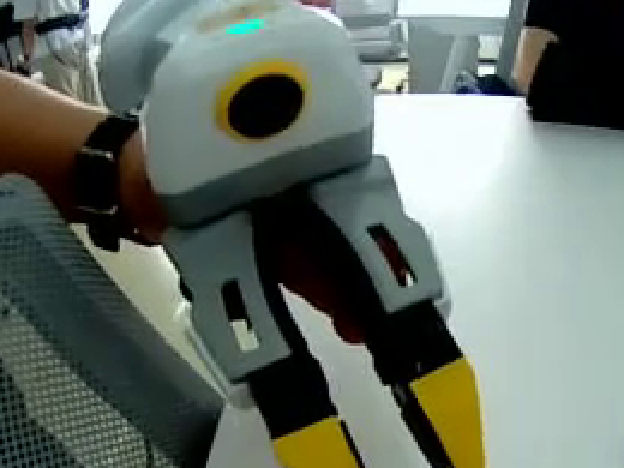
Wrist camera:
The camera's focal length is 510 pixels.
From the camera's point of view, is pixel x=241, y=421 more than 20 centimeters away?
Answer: Yes
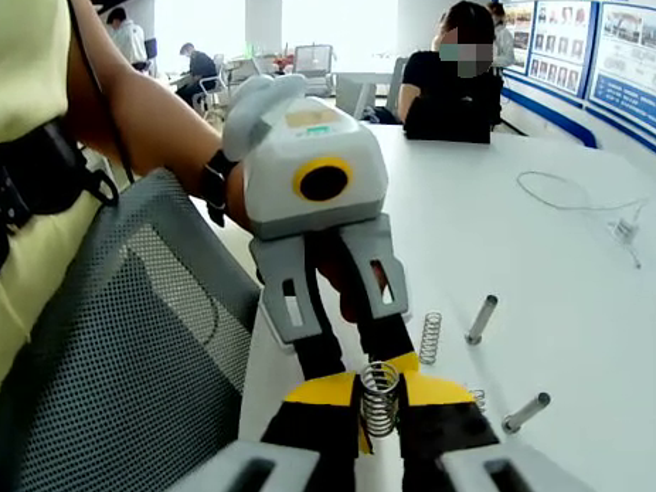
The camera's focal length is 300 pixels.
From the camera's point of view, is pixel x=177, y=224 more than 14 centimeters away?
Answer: Yes
